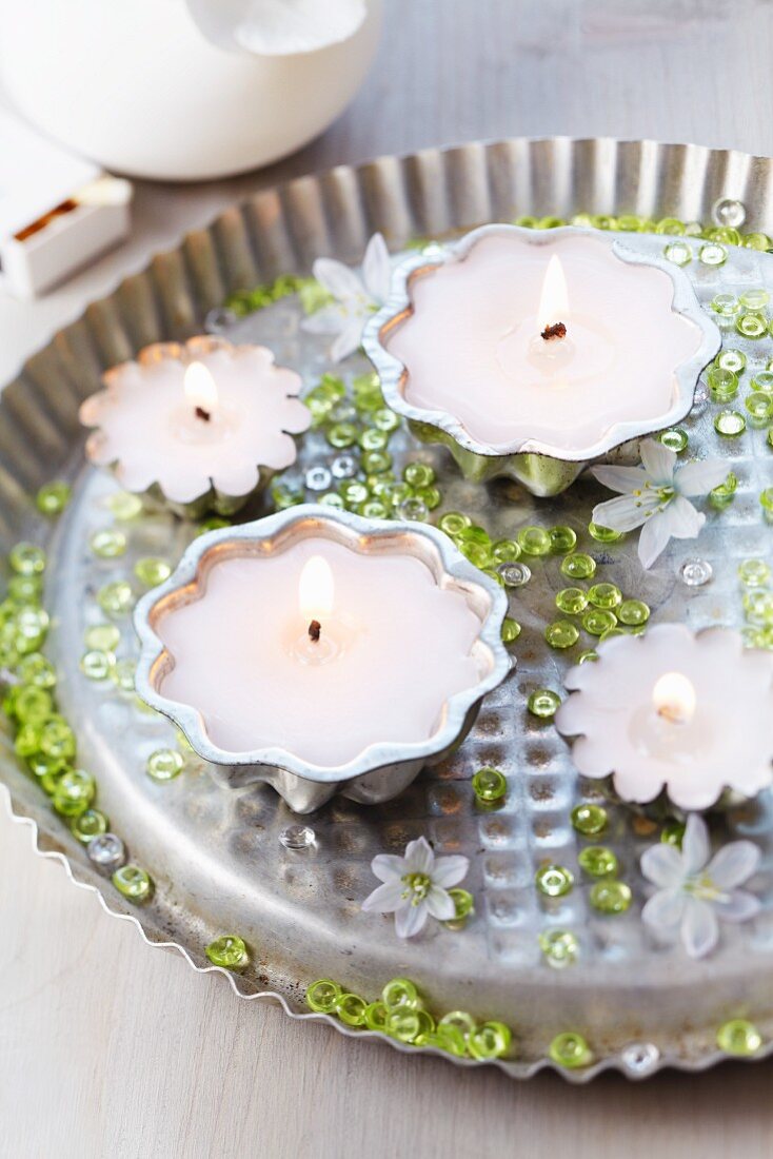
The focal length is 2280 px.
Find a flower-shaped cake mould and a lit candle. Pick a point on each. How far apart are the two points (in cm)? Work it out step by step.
Flower-shaped cake mould: pixel (374, 755), depth ≈ 47.1 cm
Lit candle: pixel (538, 348), depth ≈ 53.3 cm
Offset in the image plane ≈ 9.8 cm
Depth offset = 53.3 - 47.1 = 6.2 cm
Distance = sqrt(offset in the image plane^2 + depth offset^2) = sqrt(9.8^2 + 6.2^2) = 11.6 cm
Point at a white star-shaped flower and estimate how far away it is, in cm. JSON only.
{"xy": [699, 887], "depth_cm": 47.2}
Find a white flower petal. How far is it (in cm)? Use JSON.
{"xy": [377, 269], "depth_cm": 57.7}
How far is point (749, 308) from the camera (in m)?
0.56
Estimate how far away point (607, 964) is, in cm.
47.6
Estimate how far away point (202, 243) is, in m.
0.60
